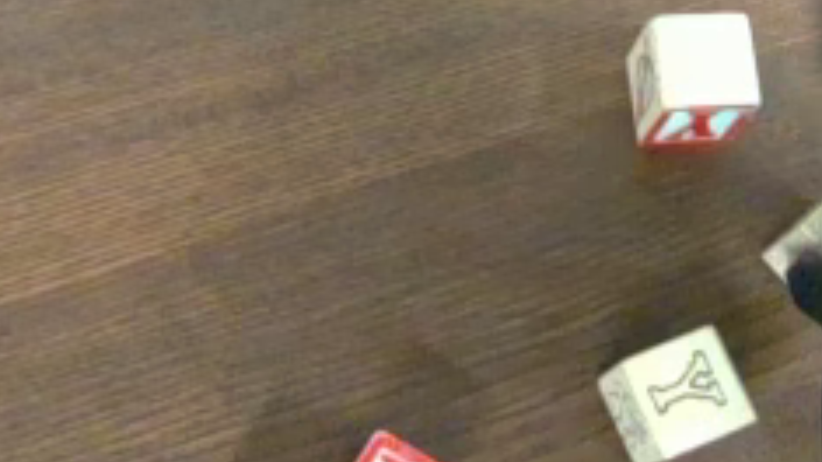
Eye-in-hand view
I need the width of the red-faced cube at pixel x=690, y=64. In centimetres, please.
The red-faced cube at pixel x=690, y=64: about 3.8cm.

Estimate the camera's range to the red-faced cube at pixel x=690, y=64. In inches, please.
Approximately 13.6in.

